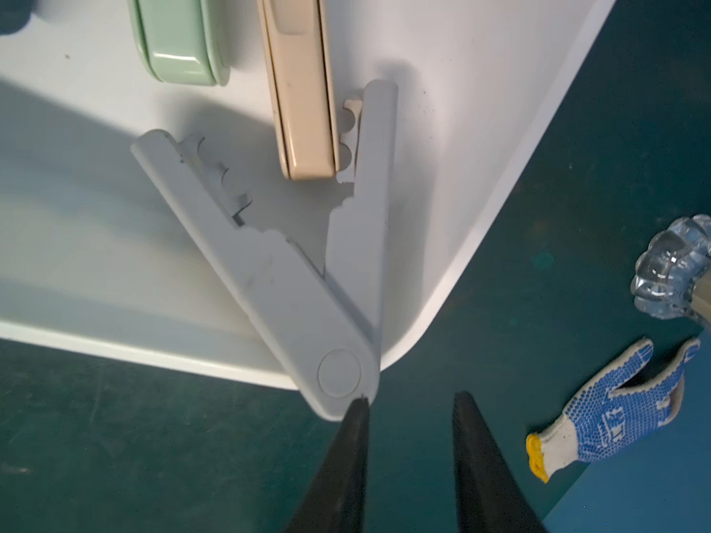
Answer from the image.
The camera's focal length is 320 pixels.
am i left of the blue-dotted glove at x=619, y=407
Yep.
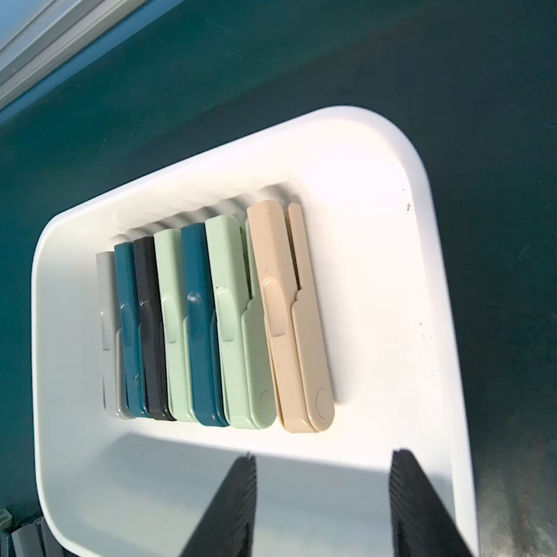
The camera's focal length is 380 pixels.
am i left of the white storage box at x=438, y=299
Yep.
